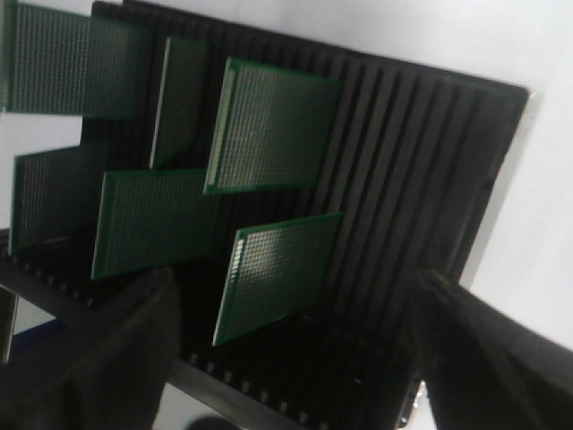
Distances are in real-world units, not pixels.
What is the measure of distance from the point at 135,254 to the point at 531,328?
216 millimetres

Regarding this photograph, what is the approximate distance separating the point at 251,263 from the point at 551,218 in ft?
0.519

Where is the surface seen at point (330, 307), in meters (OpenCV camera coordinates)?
(0.025, 0.064, 0.257)

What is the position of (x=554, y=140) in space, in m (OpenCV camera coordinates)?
(0.137, -0.029, 0.228)

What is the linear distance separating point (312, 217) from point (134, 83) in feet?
0.470

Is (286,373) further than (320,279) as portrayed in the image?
No

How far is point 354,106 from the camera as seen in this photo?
0.764 ft

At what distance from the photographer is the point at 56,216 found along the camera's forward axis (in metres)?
0.262

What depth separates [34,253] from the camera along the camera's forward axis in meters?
0.247

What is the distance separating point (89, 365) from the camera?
7.0 cm

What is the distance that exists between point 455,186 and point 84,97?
0.688 ft

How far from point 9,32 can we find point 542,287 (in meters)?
0.301

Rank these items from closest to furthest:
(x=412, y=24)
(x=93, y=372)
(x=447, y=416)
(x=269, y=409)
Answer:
(x=93, y=372)
(x=447, y=416)
(x=269, y=409)
(x=412, y=24)

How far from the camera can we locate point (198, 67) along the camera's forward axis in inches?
9.68

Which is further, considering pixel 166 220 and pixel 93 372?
pixel 166 220

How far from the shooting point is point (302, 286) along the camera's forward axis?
0.789 feet

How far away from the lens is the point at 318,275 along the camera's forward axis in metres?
0.248

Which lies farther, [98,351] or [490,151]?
[490,151]

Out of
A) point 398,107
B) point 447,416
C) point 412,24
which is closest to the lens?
point 447,416

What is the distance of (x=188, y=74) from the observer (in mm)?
229

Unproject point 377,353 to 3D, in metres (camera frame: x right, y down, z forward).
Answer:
(0.049, 0.085, 0.242)

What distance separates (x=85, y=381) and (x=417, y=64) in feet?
0.755

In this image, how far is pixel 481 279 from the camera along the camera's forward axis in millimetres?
247
